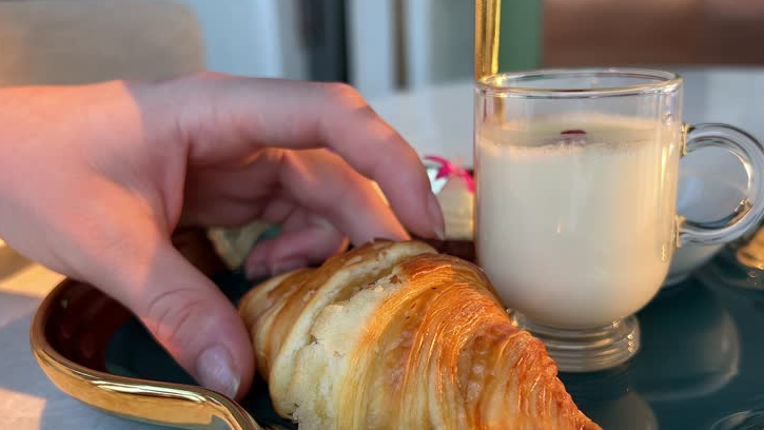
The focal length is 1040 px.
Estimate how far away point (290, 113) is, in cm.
32.3
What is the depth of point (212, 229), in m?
0.378
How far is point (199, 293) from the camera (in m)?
0.289
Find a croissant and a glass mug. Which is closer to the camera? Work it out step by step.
Croissant: pixel (413, 368), depth ≈ 25.1 cm
Glass mug: pixel (592, 201), depth ≈ 28.4 cm
Comparison: 25.1 < 28.4
Closer to the camera: croissant
